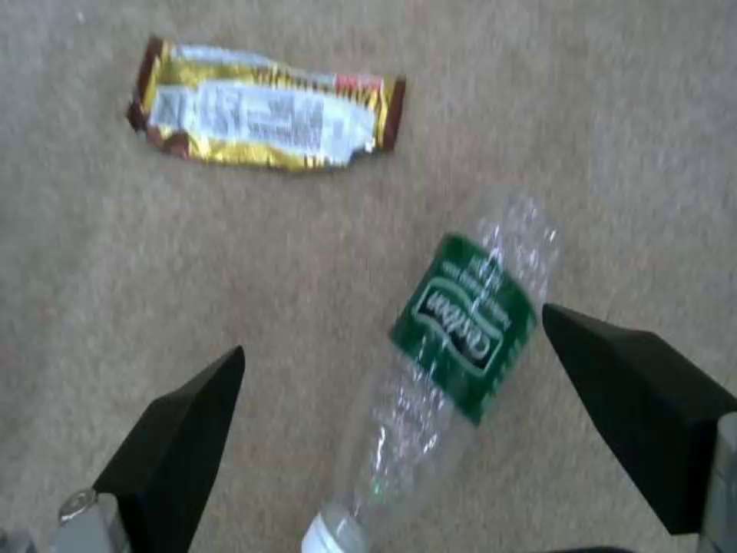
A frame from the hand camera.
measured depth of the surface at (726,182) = 0.243 metres.
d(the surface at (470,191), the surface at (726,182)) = 0.163 metres.
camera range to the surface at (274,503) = 0.224 metres.
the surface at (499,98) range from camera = 0.270 metres.
